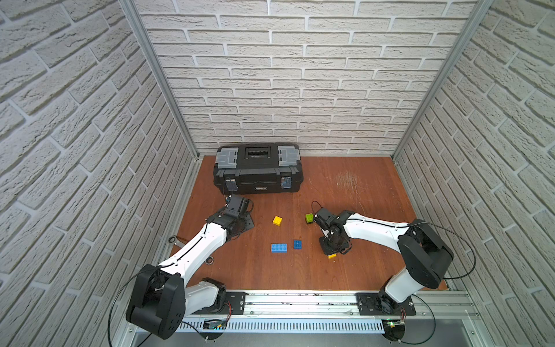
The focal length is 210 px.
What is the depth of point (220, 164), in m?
0.949
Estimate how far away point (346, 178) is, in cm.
113.2
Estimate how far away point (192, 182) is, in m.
1.125
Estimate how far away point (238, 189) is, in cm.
99.3
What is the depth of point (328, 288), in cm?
79.6
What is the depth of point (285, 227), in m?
0.947
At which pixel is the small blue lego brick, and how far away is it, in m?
(297, 244), 0.882 m
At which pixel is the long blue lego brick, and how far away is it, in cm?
(276, 248), 87.2 cm
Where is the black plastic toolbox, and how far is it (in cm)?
(256, 169), 93.4 cm
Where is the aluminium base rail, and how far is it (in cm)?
(274, 305), 77.4 cm
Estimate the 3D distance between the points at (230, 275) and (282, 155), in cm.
55.5
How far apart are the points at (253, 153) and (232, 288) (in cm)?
57.7
